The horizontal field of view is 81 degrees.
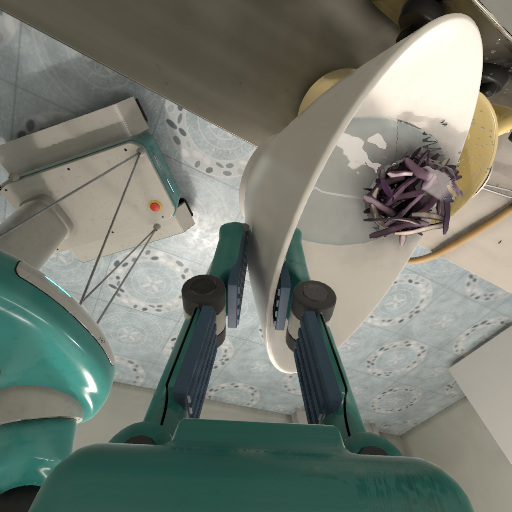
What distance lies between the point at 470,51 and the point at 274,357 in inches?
6.60

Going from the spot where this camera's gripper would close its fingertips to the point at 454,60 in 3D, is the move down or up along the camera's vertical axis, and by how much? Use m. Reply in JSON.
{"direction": "up", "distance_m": 0.097}

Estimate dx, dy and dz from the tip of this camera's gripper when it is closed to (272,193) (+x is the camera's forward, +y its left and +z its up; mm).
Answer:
(-21, -5, 27)

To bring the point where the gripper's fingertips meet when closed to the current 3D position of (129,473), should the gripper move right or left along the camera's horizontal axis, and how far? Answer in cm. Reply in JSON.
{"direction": "left", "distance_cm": 2.1}

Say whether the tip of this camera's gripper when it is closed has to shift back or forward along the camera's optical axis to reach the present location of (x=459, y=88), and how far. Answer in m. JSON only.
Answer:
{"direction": "forward", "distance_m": 0.028}

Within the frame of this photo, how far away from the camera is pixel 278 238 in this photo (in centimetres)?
10.1

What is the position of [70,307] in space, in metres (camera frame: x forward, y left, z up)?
(0.522, 0.323, -0.090)

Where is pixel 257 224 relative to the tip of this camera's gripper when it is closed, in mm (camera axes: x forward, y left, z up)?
(-11, 1, 16)

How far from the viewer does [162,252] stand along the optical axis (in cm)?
146.7

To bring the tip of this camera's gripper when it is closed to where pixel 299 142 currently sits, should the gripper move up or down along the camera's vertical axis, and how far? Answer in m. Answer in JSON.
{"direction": "up", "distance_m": 0.045}

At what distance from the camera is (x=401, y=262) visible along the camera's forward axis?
0.24m

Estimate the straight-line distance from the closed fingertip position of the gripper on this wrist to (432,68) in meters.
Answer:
0.13

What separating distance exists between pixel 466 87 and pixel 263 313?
167 millimetres

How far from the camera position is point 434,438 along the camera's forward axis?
2.74 metres

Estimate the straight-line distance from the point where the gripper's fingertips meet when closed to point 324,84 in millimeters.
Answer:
310

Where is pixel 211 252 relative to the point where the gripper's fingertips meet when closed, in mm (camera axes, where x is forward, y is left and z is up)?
(1356, 223, 20)

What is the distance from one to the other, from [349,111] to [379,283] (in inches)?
7.13

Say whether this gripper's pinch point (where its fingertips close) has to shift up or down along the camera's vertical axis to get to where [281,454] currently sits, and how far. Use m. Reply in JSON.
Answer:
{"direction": "down", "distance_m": 0.032}

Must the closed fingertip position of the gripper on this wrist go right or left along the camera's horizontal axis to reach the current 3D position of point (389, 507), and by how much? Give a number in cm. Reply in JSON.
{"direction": "right", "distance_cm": 1.9}

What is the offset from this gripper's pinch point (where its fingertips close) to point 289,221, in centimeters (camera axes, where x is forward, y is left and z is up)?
(-4.1, -0.9, 1.4)
